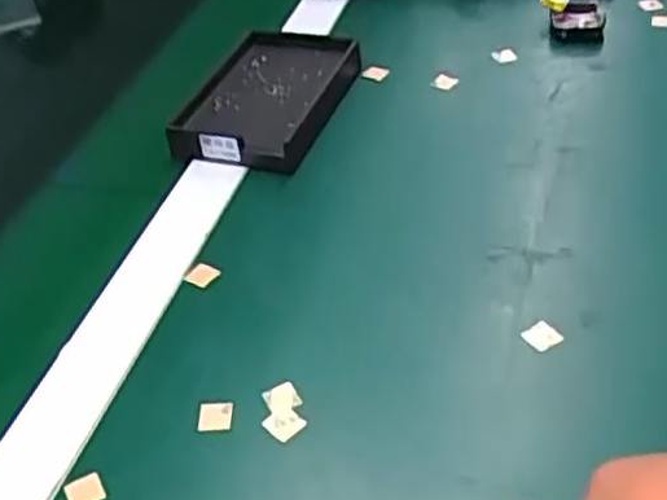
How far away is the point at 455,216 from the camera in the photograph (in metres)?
0.508

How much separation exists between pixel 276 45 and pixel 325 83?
0.063m

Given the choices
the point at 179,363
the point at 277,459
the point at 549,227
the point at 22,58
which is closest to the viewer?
the point at 277,459

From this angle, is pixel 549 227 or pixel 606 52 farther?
pixel 606 52

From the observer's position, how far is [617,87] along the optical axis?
23.52 inches

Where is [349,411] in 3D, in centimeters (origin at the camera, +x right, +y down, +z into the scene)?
(0.7, 7.6, 40.0)

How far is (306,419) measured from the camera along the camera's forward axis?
0.398 m

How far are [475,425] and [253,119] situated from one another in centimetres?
27.0

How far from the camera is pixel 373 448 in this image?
0.385 meters

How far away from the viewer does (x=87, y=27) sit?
5.443ft

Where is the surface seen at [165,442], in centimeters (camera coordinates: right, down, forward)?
(-7.8, 8.9, 39.4)

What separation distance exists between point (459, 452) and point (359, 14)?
0.397 metres

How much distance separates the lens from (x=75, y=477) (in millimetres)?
382

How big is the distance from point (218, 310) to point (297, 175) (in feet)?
0.386

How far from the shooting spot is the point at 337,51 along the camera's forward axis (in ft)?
2.047

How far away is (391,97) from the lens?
0.606 meters

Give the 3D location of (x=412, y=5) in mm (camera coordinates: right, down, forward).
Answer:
(65, -200, 696)

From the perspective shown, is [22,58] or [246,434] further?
[22,58]

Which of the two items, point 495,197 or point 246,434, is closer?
point 246,434

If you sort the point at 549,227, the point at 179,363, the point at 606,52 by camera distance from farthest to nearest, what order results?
the point at 606,52
the point at 549,227
the point at 179,363

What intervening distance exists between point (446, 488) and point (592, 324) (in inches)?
4.89

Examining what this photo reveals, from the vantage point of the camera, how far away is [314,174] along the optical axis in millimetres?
536

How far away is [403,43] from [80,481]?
1.354 ft
